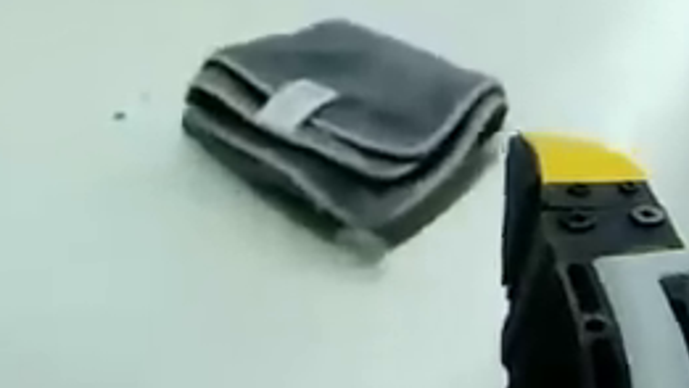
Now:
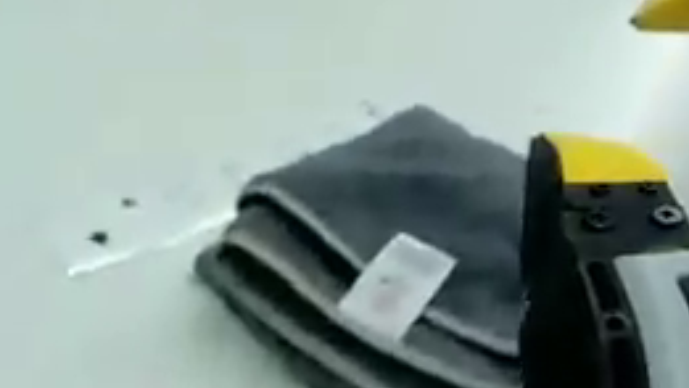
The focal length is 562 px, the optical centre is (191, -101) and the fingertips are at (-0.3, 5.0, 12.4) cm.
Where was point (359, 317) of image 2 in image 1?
[269, 120]
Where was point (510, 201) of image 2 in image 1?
[394, 68]
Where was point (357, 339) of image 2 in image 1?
[266, 132]
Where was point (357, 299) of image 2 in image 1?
[269, 112]
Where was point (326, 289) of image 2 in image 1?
[251, 108]
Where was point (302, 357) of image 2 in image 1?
[239, 155]
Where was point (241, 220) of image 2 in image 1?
[204, 76]
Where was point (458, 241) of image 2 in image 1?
[343, 84]
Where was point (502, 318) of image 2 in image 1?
[370, 128]
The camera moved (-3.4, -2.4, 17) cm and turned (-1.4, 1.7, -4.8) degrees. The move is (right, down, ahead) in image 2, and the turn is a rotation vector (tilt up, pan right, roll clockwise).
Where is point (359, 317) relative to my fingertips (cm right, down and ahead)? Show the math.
In image 1: (269, 120)
Lens distortion: too large to triangulate
Depth by eye ≈ 15.7 cm
Right of the camera ≈ 6.2 cm
Down from the camera ≈ 15.4 cm
Offset = (right, down, depth) - fingertips = (6.2, 15.4, 15.7) - (-0.3, 5.0, 12.4) = (6.5, 10.4, 3.3) cm
Would the fingertips close on that exact spot? no
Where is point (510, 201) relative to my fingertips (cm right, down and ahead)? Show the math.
In image 1: (394, 68)
Lens distortion: too large to triangulate
Depth by eye ≈ 21.5 cm
Right of the camera ≈ 15.8 cm
Down from the camera ≈ 15.0 cm
Offset = (right, down, depth) - fingertips = (15.8, 15.0, 21.5) - (-0.3, 5.0, 12.4) = (16.1, 10.0, 9.1) cm
Would the fingertips close on that exact spot? no
